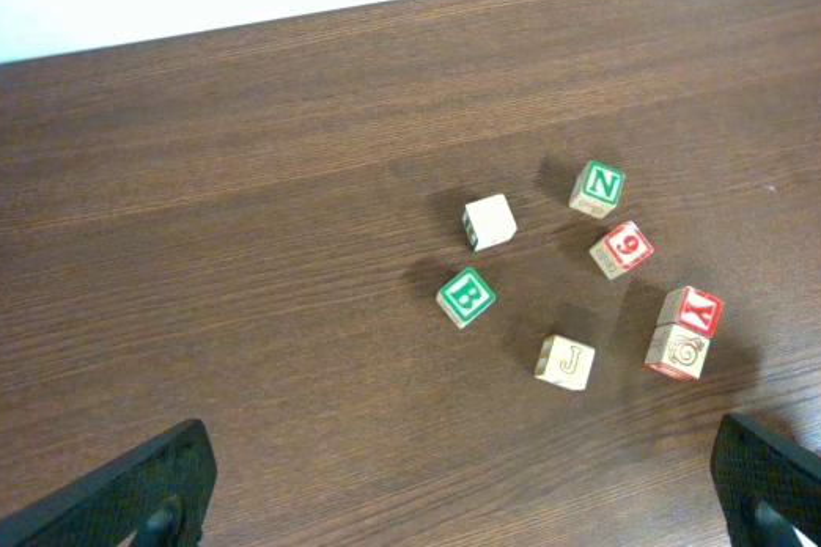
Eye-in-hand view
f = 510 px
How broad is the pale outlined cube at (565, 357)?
About 0.037m
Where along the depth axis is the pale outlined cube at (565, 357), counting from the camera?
About 0.358m
